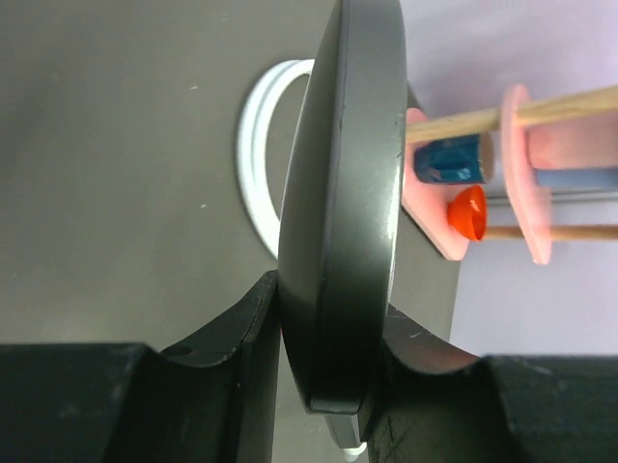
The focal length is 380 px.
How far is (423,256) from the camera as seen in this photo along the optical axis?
2.394 feet

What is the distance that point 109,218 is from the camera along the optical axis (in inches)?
11.03

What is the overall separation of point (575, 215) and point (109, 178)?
0.95 metres

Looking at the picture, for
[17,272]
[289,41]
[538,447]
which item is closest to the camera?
[538,447]

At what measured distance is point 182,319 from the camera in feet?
1.07

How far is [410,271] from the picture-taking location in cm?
68.6

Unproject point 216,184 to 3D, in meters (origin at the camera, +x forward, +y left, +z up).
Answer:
(0.356, 0.092, 0.045)

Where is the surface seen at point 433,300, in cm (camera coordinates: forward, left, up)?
(76.8, -24.3, -13.9)

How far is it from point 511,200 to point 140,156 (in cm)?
47.9

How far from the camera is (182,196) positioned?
12.89 inches

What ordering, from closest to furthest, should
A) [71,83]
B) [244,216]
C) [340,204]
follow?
[340,204] → [71,83] → [244,216]

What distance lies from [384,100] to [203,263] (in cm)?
30.0

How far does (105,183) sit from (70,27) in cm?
11.0

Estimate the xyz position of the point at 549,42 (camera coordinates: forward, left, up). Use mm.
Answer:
(584, -370, 297)

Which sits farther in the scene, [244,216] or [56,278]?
[244,216]

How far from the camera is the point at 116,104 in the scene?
285 millimetres

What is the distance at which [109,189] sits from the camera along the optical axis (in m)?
0.28

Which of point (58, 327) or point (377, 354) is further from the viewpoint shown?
point (58, 327)

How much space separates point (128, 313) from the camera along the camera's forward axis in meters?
0.29

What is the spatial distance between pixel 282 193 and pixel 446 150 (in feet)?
0.99

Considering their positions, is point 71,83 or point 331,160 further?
point 71,83

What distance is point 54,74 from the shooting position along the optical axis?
9.96 inches

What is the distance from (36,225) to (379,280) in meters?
0.26
